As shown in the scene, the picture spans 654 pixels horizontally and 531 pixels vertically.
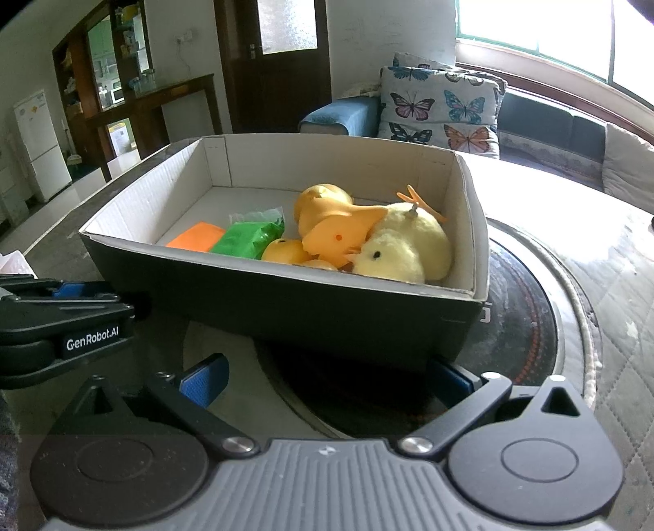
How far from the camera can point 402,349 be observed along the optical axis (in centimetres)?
15.4

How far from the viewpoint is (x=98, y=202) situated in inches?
15.77

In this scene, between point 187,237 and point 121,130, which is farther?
point 121,130

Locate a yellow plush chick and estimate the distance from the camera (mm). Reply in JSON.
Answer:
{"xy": [404, 249], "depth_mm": 175}

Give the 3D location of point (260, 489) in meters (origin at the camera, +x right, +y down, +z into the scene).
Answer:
(-0.011, 0.036, 0.042)

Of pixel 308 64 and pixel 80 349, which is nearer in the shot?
pixel 80 349

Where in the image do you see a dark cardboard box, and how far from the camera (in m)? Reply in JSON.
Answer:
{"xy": [286, 302], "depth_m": 0.150}

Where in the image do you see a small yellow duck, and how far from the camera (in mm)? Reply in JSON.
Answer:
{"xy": [284, 251], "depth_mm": 196}

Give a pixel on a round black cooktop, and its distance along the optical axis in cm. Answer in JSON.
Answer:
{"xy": [527, 335], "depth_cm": 18.2}

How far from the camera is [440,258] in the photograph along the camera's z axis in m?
0.191

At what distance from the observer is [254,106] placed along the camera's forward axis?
2.142 metres

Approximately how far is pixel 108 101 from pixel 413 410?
4714mm

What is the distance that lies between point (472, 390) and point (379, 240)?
111 millimetres

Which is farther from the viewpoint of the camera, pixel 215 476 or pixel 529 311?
pixel 529 311

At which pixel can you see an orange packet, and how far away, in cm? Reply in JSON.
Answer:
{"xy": [196, 237], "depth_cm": 23.5}

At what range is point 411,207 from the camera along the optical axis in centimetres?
18.9

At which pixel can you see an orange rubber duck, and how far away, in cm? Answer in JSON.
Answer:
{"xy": [334, 223], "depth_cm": 18.7}

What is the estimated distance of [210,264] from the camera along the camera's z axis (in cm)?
14.3

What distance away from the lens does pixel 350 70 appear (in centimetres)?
154.4

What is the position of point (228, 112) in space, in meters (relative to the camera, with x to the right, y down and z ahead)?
(-0.778, -1.355, 2.054)

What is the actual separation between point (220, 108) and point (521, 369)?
2567 mm

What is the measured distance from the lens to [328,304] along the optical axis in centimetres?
14.2

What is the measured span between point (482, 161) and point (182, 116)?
104.15 inches
